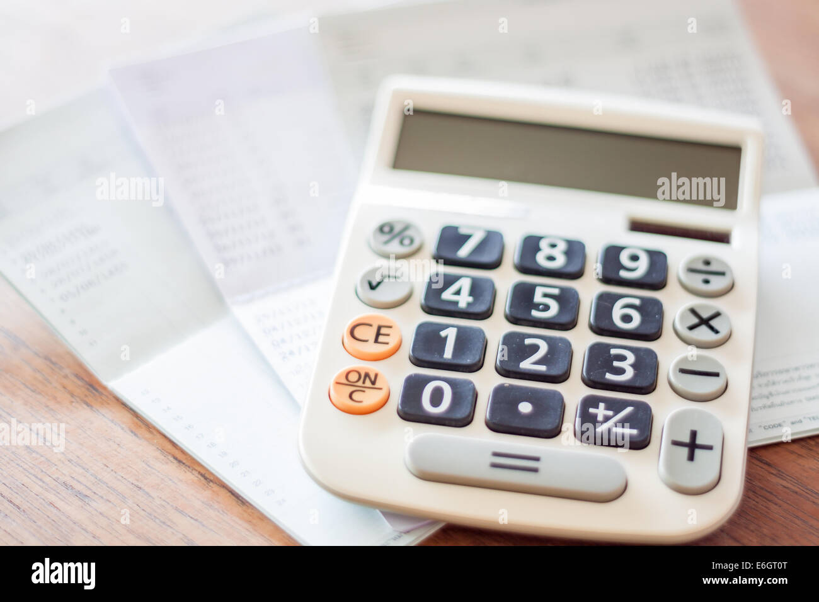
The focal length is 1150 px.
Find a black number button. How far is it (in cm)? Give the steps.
Position in the image: (437, 400)
Edge pixels: (400, 397), (474, 403)
Size in pixels = √((474 - 400)² + (403 - 397)²) = 74 px
Actual size ≈ 1.8 cm
Depth = focal length × actual size / size in pixels = 1150 × 1.8 / 74 = 28.0 cm
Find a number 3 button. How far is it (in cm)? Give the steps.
Position in the image: (620, 368)
Edge pixels: (583, 364), (656, 373)
Size in pixels = √((656 - 583)² + (373 - 364)²) = 74 px
Actual size ≈ 1.8 cm
Depth = focal length × actual size / size in pixels = 1150 × 1.8 / 74 = 28.0 cm
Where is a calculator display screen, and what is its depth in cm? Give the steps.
Position in the image: (569, 157)
Edge pixels: (400, 138), (739, 177)
Size in pixels = √((739 - 400)² + (177 - 138)²) = 341 px
Actual size ≈ 9.4 cm
Depth = focal length × actual size / size in pixels = 1150 × 9.4 / 341 = 31.7 cm
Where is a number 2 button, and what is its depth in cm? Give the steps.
Position in the image: (534, 357)
Edge pixels: (498, 354), (571, 360)
Size in pixels = √((571 - 498)² + (360 - 354)²) = 73 px
Actual size ≈ 1.8 cm
Depth = focal length × actual size / size in pixels = 1150 × 1.8 / 73 = 28.4 cm
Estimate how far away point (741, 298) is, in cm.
29.3
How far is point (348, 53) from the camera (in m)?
0.376
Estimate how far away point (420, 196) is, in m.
0.314
